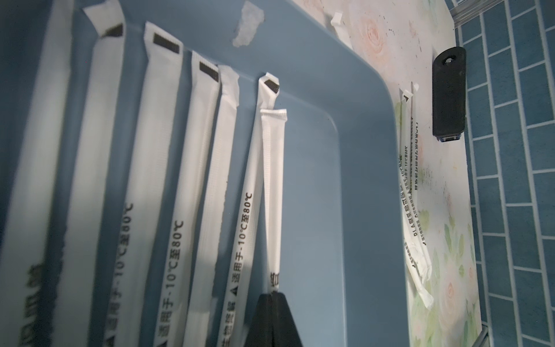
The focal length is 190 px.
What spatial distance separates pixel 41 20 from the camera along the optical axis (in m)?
0.060

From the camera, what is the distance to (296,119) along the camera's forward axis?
131 mm

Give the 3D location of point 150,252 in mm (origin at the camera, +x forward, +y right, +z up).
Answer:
(73, -45, -23)

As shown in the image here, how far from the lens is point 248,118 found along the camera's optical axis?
108mm

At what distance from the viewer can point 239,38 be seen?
90 mm

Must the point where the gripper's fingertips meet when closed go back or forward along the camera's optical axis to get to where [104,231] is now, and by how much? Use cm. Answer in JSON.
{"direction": "back", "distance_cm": 2.8}

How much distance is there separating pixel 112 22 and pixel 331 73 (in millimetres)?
105

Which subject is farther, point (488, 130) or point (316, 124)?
point (488, 130)

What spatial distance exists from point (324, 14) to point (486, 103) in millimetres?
580

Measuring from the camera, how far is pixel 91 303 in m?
0.063

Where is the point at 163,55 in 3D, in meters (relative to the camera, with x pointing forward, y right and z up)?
(0.079, -0.044, 0.050)

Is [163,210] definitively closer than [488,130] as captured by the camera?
Yes

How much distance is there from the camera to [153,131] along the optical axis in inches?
2.96

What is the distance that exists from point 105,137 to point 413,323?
0.314 meters

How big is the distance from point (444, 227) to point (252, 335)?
0.384 meters

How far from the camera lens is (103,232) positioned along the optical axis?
6.7cm

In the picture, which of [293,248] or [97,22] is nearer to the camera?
[97,22]

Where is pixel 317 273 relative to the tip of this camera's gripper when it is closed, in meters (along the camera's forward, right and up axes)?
(0.036, 0.031, -0.005)

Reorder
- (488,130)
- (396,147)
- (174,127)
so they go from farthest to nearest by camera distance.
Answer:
(488,130) → (396,147) → (174,127)

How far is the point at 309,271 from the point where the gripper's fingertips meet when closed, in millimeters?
41

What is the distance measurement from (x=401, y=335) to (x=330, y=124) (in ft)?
0.456

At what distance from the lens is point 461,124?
11.80 inches

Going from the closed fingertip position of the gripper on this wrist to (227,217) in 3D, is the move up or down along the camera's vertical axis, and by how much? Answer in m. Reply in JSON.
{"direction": "up", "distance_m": 0.036}

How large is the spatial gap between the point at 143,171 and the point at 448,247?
0.439 metres

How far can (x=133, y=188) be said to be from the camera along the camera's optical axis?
7.0 centimetres

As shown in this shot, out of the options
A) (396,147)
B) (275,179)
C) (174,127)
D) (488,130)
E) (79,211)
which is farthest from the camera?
(488,130)

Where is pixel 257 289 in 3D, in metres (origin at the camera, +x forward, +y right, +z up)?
(0.099, -0.007, -0.049)
